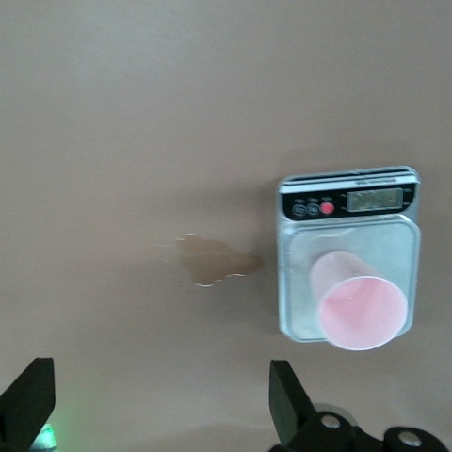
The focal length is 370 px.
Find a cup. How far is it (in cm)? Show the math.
Position in the image: (373, 314)
Edge pixels: (352, 254), (370, 349)
Apparent span = sqrt((370 - 352)^2 + (349 - 254)^2) = 97 px
Physical span ≈ 9.6 cm
Distance from the camera = focal length * physical span / apparent span = 370 * 9.6 / 97 = 36.6 cm
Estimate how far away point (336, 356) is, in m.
0.481
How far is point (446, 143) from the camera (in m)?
0.380
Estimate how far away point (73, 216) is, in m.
0.437
